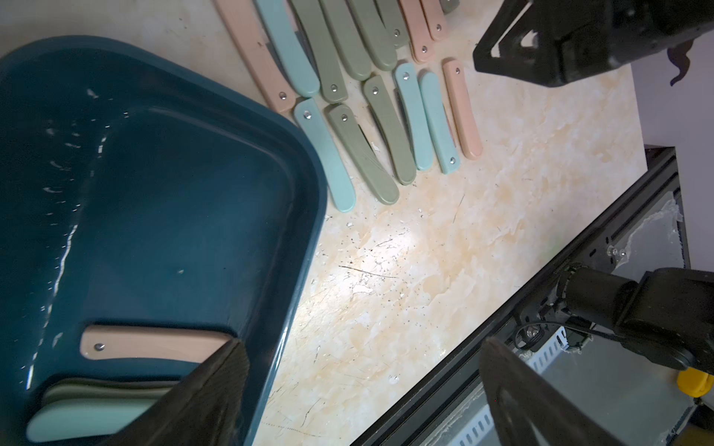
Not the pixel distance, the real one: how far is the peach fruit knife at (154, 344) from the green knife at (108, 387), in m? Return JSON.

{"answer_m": 0.036}

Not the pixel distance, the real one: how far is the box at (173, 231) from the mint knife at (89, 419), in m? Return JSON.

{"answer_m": 0.119}

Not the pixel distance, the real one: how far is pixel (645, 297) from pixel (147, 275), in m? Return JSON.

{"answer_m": 0.481}

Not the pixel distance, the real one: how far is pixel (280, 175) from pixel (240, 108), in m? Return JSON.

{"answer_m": 0.068}

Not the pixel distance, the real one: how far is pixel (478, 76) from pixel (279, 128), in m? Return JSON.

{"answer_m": 0.240}

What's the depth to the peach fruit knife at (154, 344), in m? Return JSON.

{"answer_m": 0.185}

